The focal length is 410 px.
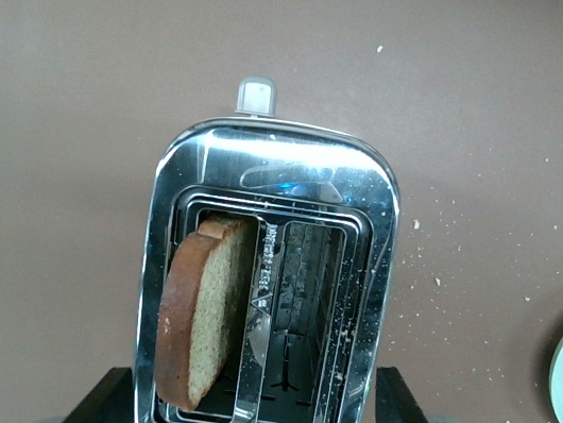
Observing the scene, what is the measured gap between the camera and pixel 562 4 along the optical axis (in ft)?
1.28

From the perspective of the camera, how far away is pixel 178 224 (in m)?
0.24

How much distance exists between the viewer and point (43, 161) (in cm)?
42.3

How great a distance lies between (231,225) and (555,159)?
0.35 metres

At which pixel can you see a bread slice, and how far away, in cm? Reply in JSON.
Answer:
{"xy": [205, 317], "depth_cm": 22.3}

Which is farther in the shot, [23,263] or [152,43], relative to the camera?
[23,263]

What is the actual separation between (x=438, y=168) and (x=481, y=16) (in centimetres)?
14.8

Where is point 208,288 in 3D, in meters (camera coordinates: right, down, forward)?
(-0.039, 0.042, 0.221)

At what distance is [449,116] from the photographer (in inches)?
16.08

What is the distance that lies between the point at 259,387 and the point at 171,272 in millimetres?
102

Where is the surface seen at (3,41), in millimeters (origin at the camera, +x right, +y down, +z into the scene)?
(-274, -167, 407)

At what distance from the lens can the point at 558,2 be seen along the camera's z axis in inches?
15.42

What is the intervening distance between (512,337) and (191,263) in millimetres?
389

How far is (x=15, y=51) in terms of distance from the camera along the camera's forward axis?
0.41 m

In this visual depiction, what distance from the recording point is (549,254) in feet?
1.40

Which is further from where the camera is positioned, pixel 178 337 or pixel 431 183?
pixel 431 183

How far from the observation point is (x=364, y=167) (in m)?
0.23

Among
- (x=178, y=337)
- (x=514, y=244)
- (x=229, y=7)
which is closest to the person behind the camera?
(x=178, y=337)
